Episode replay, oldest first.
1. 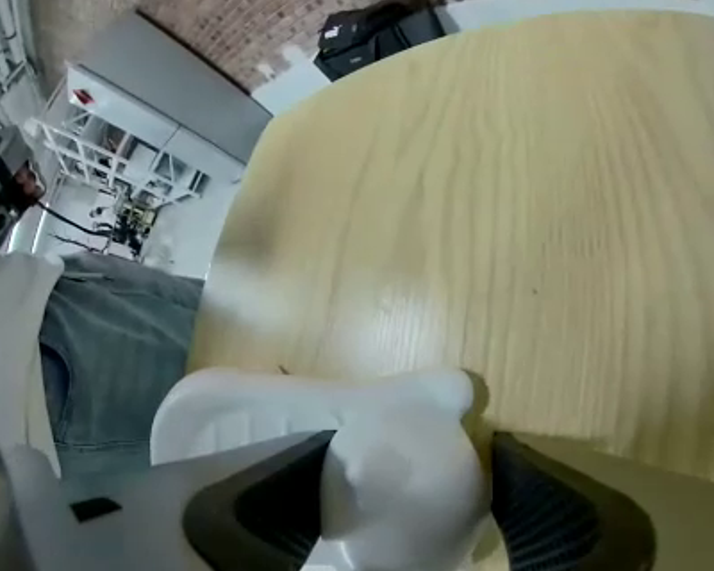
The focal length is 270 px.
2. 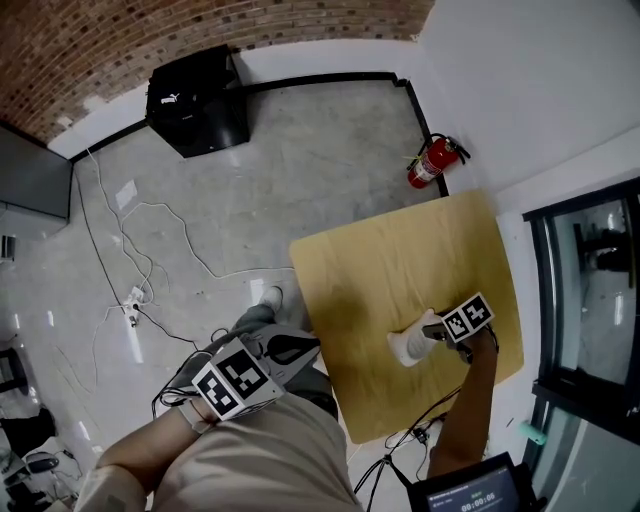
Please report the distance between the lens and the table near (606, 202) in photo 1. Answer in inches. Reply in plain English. The camera is 3.5 inches from the table near (606, 202) in photo 1.
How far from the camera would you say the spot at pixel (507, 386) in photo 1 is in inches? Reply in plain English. The spot at pixel (507, 386) in photo 1 sits about 3.7 inches away.
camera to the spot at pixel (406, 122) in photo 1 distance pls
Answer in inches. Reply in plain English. Approximately 6.9 inches.
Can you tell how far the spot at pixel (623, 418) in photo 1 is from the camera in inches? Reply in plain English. About 2.5 inches from the camera.
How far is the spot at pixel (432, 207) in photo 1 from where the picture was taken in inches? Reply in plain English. Roughly 5.6 inches from the viewpoint.
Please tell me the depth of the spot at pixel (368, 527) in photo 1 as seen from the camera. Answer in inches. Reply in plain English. It's 2.5 inches away.
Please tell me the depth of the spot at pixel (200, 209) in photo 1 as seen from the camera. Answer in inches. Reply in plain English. About 94.3 inches.
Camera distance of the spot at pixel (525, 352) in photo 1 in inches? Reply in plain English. Its depth is about 3.7 inches.
